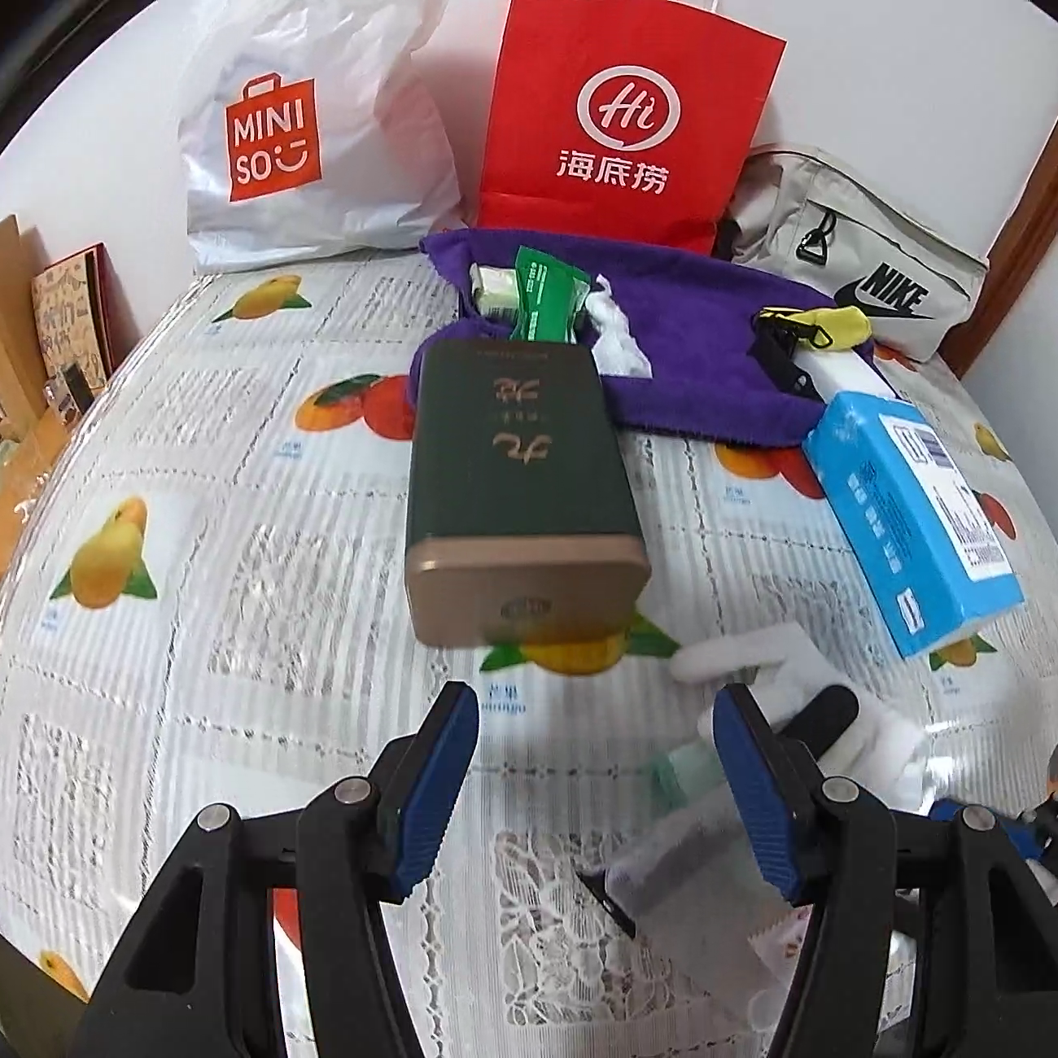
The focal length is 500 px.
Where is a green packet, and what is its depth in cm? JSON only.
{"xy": [544, 298], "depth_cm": 28.0}
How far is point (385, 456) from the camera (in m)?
0.233
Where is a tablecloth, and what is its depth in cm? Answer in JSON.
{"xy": [198, 570], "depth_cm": 17.5}
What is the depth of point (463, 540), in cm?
14.7
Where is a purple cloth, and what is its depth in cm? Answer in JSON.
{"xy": [686, 343], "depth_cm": 34.4}
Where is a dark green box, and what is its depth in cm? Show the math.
Location: (515, 481)
Endpoints: (408, 492), (631, 492)
Size in pixels = 631 - 408 = 223 px
Physical size ≈ 7.6 cm
Distance from the camera = focal length · physical size / size in pixels = 500 · 7.6 / 223 = 17.0 cm
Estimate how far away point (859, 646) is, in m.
0.240
